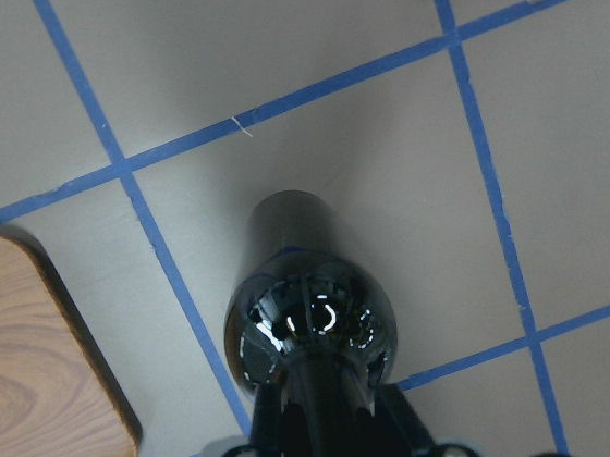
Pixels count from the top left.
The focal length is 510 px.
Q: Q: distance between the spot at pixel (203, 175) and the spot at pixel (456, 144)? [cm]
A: Roughly 18.1 centimeters in a straight line.
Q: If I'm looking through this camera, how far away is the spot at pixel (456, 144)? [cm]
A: Approximately 36.2 centimeters.
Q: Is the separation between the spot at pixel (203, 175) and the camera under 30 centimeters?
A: Nope.
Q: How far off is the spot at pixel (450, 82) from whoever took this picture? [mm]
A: I'd say 350 millimeters.
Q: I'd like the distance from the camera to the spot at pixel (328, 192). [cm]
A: The spot at pixel (328, 192) sits about 36.3 centimeters away.
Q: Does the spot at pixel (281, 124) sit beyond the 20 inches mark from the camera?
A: Nope.
